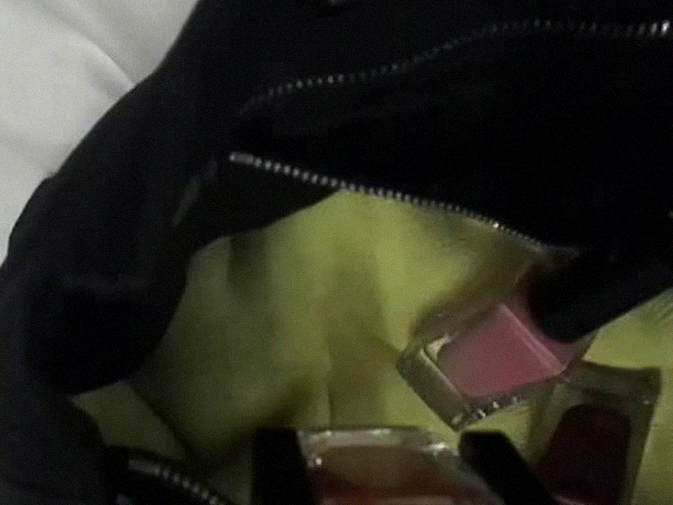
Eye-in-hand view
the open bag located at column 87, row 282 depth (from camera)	17 centimetres.
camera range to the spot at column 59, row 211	17 centimetres.
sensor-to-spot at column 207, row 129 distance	19 centimetres.
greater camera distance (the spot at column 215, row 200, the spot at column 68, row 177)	The spot at column 215, row 200.
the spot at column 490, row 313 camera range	27 centimetres.
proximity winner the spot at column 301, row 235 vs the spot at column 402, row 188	The spot at column 402, row 188.
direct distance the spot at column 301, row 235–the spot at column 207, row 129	10 centimetres.
